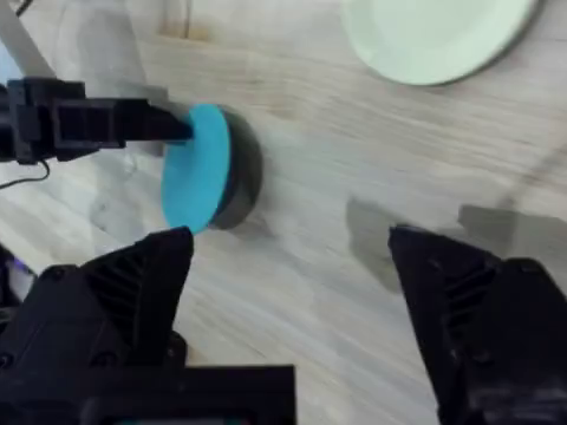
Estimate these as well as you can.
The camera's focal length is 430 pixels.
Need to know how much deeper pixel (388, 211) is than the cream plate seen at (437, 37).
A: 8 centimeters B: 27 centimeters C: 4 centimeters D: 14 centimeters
C
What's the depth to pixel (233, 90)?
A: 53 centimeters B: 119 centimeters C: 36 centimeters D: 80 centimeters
C
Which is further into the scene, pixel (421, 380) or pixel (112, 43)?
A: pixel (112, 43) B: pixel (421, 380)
A
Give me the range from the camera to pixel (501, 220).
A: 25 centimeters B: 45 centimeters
A
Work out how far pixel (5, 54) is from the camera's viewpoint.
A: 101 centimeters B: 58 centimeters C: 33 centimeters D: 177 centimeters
C
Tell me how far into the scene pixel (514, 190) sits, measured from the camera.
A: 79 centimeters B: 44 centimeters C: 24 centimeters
C
